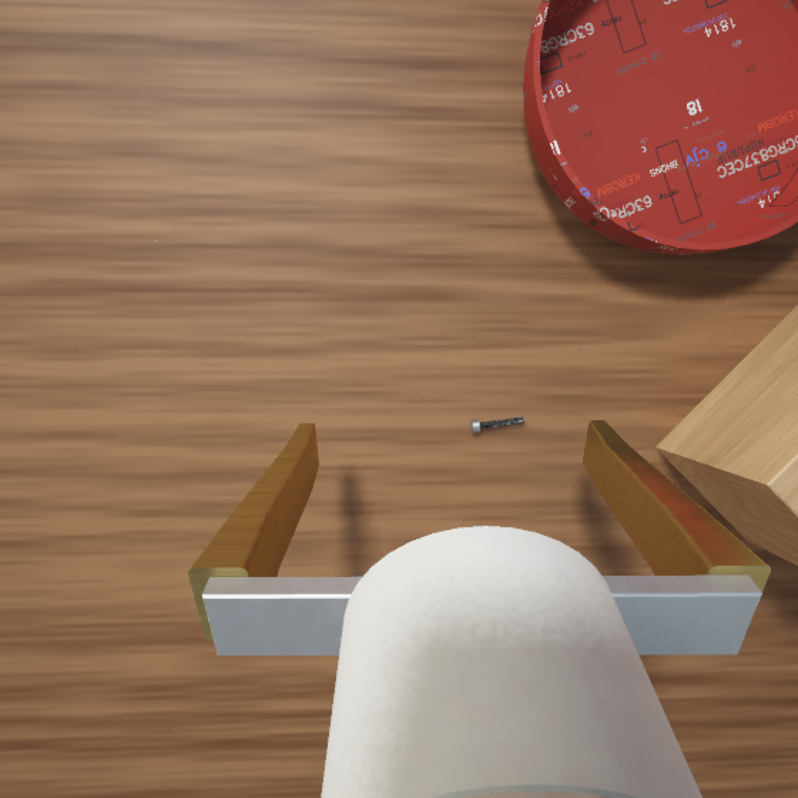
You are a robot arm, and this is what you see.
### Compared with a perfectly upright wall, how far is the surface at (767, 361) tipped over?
Approx. 0°.

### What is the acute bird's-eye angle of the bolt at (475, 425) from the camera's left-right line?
Approx. 7°.

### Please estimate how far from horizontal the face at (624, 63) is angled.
Approx. 0°.

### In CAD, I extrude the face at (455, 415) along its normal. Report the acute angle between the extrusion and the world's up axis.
Approx. 0°.

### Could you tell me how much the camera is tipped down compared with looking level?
Approx. 84°.

